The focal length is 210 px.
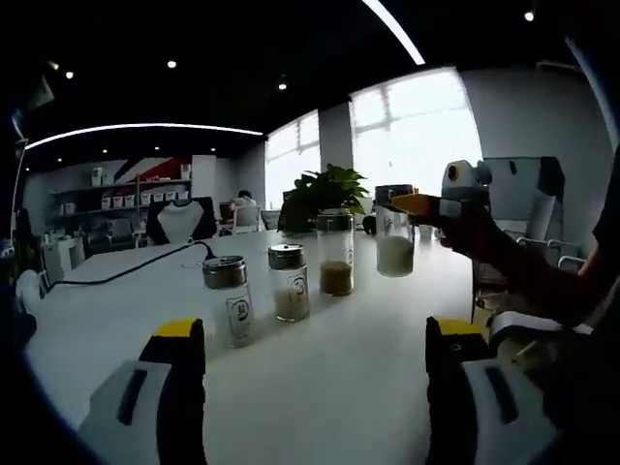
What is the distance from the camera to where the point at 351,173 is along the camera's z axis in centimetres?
99.2

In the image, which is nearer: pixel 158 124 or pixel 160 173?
pixel 158 124

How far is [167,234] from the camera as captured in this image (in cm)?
95.3

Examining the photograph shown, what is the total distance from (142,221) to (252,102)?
10.992ft

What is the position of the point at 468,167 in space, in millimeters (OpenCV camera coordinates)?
(223, -95, 229)

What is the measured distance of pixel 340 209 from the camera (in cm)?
99.2

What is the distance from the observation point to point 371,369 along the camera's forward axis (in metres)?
0.137

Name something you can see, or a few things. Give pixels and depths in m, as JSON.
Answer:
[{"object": "white table", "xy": [349, 369], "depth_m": 0.141}]

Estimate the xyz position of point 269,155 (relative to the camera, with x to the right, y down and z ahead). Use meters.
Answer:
(-1.030, -1.664, 4.158)

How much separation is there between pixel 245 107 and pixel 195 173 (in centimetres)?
219.0

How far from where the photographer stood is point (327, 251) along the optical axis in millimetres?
297

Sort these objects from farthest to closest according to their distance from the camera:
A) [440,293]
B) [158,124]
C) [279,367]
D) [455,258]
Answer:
[158,124] → [455,258] → [440,293] → [279,367]

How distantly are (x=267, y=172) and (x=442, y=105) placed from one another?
141.33 inches

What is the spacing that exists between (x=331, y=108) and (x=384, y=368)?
11.127ft

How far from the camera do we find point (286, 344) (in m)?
0.181

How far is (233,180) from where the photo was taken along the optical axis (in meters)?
5.064

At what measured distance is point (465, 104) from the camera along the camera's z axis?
4.960ft

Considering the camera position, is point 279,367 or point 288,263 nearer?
point 279,367
